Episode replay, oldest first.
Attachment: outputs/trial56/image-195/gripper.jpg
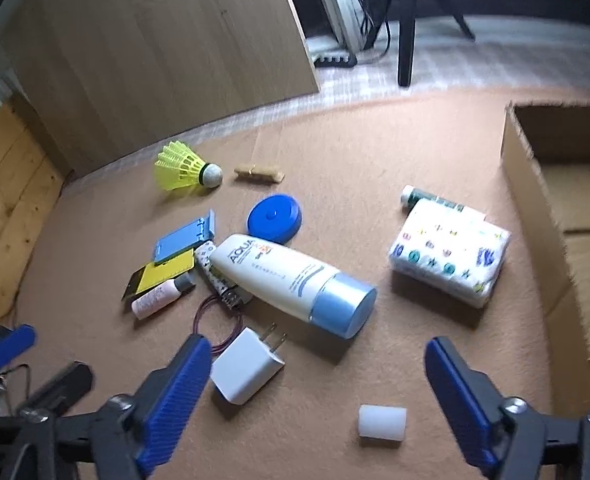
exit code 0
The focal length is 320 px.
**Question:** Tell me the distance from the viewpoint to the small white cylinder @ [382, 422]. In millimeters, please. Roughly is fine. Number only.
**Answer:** 166

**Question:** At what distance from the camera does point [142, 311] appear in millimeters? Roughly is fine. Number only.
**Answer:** 281

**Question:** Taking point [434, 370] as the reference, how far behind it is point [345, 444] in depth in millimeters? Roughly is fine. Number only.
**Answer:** 81

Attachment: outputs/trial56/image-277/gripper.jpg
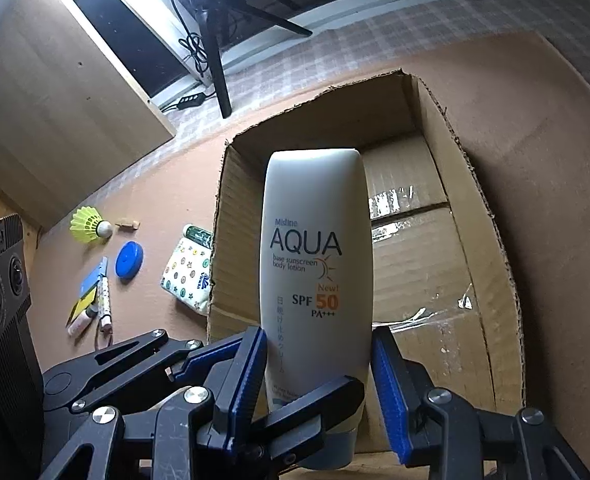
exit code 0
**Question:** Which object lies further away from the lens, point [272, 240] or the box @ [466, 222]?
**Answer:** box @ [466, 222]

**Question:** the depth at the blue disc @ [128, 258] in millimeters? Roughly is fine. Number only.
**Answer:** 370

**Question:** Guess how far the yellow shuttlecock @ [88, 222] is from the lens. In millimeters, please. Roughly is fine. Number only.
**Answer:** 439

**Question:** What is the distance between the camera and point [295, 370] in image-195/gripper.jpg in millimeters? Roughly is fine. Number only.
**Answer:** 217

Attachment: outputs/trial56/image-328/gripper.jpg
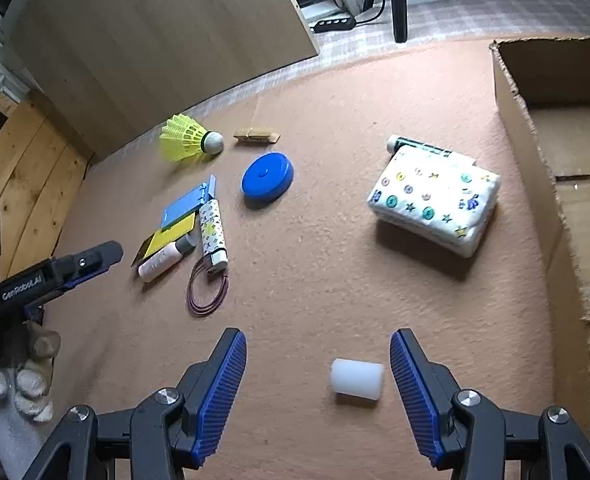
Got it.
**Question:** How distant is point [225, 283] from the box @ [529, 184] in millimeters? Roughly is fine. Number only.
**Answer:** 246

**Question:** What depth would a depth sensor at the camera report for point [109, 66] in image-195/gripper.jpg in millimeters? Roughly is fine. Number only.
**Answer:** 395

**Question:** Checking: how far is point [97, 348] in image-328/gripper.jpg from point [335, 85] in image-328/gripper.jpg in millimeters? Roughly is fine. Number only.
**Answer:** 425

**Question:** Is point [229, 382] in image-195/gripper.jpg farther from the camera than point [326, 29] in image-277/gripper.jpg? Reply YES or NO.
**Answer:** NO

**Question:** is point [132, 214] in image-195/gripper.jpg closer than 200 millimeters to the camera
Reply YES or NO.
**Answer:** NO

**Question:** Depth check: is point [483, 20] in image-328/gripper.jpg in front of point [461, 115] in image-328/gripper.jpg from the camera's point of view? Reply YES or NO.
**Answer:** NO

